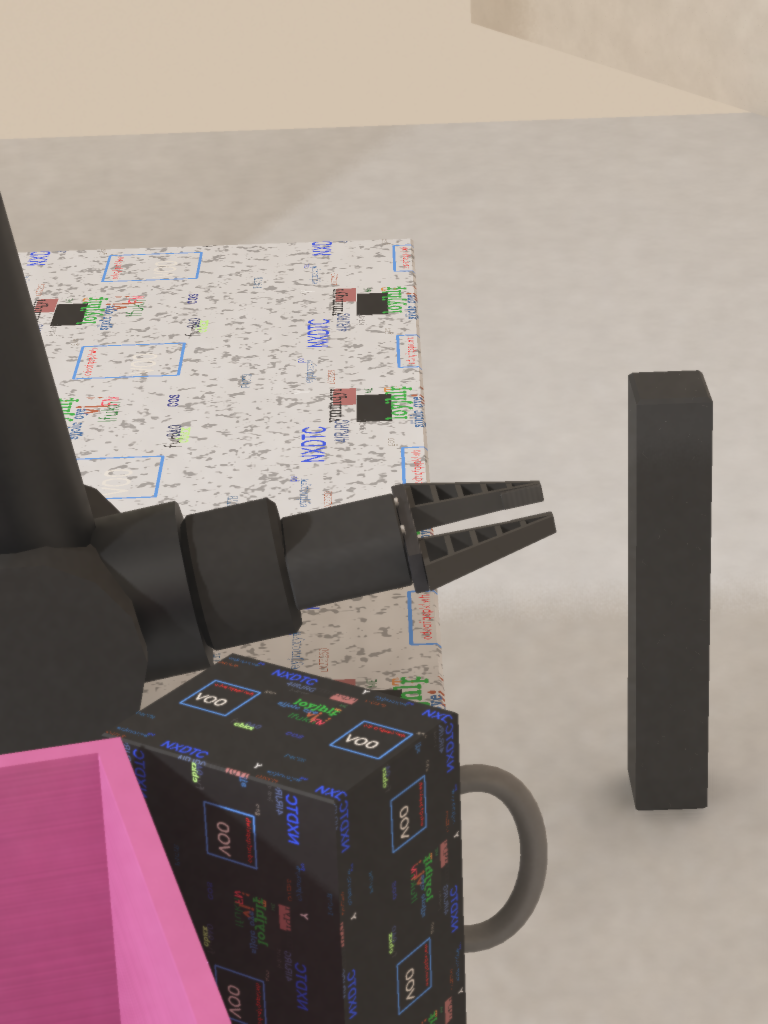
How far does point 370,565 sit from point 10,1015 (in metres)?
0.33

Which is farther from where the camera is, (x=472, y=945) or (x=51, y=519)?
(x=51, y=519)

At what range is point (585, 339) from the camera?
12.853ft

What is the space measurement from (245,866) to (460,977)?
0.312 feet

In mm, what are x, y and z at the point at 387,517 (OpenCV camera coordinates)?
(1, 2, 1108)

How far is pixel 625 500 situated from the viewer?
10.922 ft

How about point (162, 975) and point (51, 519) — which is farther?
point (51, 519)

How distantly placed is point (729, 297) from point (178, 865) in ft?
11.03

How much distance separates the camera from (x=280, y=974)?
31.23 inches

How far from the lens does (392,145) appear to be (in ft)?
16.46

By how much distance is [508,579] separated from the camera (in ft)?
10.22

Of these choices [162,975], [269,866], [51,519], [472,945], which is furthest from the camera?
[51,519]

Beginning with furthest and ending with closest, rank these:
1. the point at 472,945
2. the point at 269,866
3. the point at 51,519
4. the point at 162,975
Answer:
the point at 51,519 → the point at 472,945 → the point at 269,866 → the point at 162,975

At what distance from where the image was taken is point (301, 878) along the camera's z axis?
0.78 m

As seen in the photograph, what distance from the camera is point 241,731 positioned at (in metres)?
0.80

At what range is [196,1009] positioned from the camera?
651 mm

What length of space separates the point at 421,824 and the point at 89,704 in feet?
1.01

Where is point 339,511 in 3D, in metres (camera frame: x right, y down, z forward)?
(-0.019, 0.000, 1.127)

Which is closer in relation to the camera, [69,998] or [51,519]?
[69,998]

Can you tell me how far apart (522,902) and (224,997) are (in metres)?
0.16

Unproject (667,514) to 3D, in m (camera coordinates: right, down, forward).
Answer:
(0.264, 0.002, 2.463)

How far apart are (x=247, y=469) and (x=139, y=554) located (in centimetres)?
37.6

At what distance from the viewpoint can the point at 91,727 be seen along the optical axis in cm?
108.3
